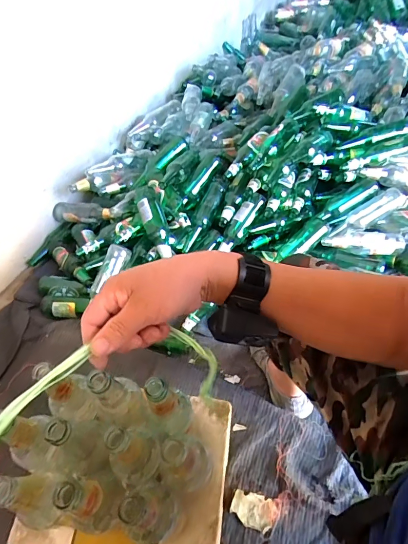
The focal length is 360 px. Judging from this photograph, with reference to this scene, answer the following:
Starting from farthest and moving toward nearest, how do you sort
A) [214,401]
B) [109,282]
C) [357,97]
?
[357,97], [214,401], [109,282]

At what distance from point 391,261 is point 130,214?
31.83 inches

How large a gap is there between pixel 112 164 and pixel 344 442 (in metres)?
0.98

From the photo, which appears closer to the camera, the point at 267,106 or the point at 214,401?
the point at 214,401

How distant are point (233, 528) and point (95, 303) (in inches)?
25.29

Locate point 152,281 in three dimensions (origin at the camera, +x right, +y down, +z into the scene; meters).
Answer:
(-0.048, 0.009, 0.334)

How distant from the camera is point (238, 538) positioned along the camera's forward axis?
28.11 inches

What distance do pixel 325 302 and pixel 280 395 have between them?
0.55 m

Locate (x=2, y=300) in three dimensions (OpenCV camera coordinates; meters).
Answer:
(-0.648, 0.092, 1.147)

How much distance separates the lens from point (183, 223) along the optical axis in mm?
1023

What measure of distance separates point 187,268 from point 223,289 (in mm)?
42

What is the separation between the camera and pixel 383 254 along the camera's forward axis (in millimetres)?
1061

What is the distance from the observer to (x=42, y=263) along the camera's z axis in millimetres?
1178

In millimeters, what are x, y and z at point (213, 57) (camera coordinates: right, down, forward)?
(37, -826, 1372)

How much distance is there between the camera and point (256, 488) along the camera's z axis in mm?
760

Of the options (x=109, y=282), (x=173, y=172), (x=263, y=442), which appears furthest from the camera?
(x=173, y=172)

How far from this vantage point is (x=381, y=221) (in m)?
1.08

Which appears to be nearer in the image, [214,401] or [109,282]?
[109,282]

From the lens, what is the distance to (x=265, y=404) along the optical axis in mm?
856

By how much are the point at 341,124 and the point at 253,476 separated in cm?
102.3

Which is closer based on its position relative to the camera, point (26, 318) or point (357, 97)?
point (26, 318)

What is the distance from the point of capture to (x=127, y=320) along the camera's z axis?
0.33 meters

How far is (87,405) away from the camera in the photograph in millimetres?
503
